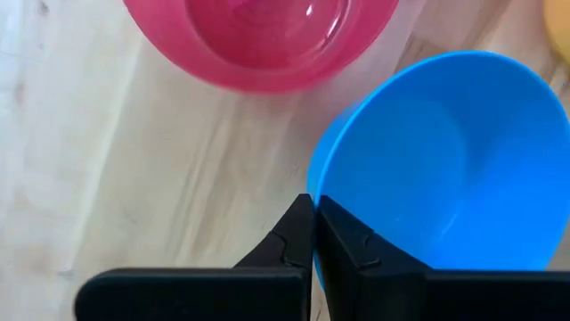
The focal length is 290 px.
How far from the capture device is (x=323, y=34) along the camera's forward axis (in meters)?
0.16

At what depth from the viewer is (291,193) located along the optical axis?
0.582 feet

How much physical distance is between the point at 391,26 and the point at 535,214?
12.4 centimetres

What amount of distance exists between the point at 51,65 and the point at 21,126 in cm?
3.9

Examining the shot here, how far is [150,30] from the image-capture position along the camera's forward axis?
0.404 feet

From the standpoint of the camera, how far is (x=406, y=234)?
0.16m

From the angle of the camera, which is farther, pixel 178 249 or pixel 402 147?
pixel 178 249

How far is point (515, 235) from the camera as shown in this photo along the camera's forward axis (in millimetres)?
143

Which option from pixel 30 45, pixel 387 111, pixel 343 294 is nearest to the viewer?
pixel 343 294

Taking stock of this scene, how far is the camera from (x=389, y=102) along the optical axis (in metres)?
0.13

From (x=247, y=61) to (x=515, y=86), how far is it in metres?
0.13

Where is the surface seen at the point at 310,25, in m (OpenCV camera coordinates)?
(0.013, -0.079, 0.164)

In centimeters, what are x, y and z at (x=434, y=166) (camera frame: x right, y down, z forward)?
(7.9, 0.1, 15.4)

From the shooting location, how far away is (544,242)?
13.5 cm

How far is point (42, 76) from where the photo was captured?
6.34 inches

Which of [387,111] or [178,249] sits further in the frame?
[178,249]

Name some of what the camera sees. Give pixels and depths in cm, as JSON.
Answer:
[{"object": "pink bowl", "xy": [258, 40], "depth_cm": 16.5}]
